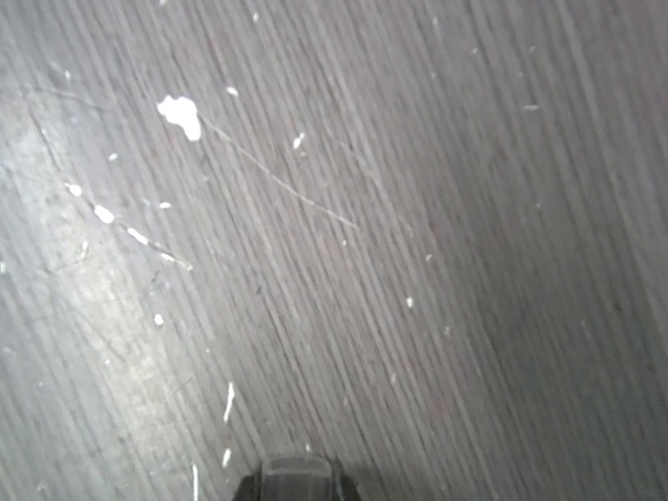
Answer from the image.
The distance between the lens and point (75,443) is 8.6cm.
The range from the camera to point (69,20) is 8.4cm.
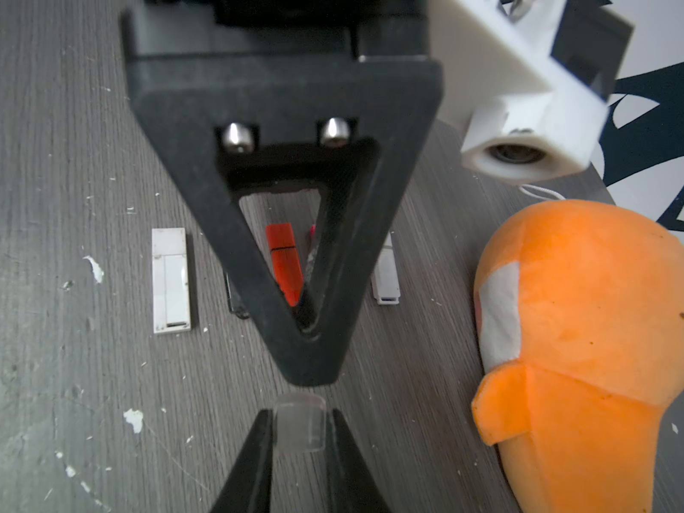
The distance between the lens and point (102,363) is 12.6cm.
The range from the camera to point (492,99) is 9.3cm.
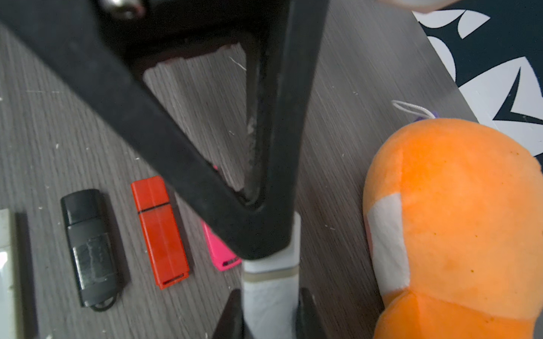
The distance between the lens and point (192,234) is 14.9cm.
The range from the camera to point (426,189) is 13.2cm.
